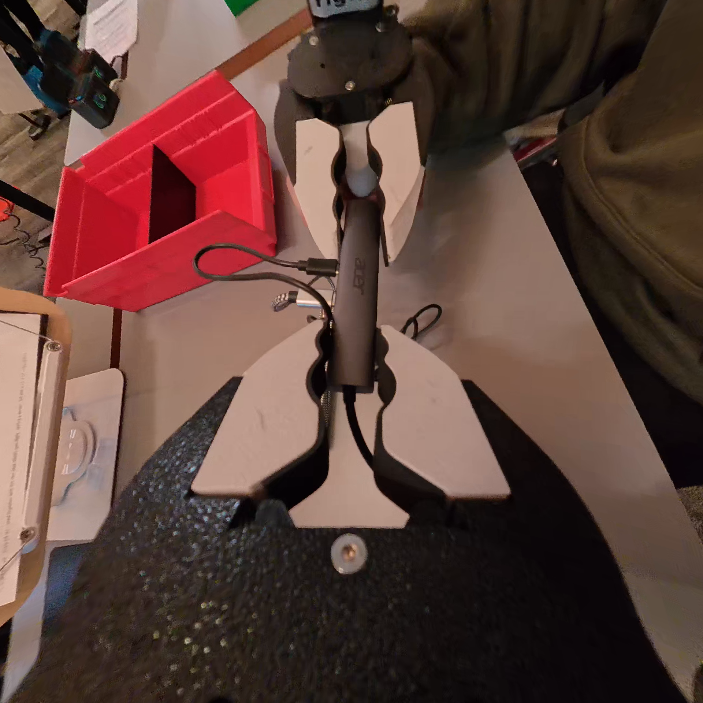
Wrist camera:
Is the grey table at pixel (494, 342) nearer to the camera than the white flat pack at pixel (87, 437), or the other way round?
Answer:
Closer: the grey table
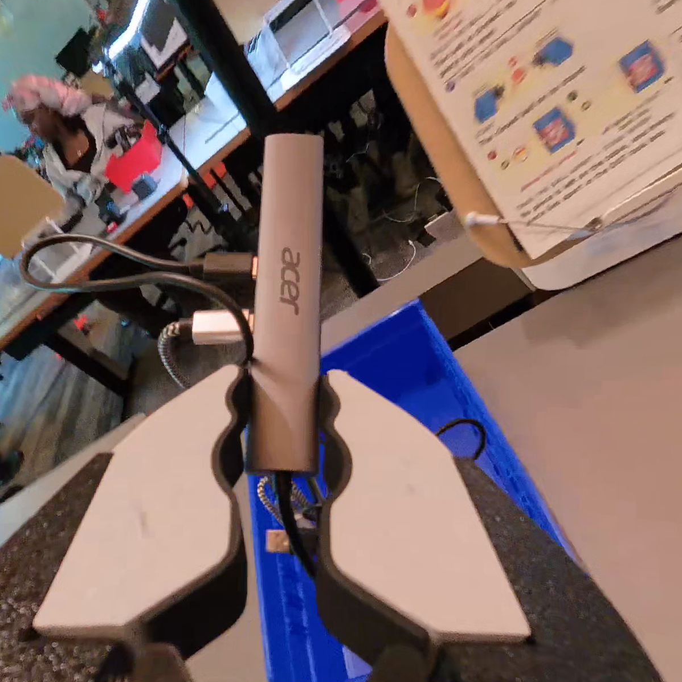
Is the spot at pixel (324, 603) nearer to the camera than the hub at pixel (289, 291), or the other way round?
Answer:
Closer: the spot at pixel (324, 603)
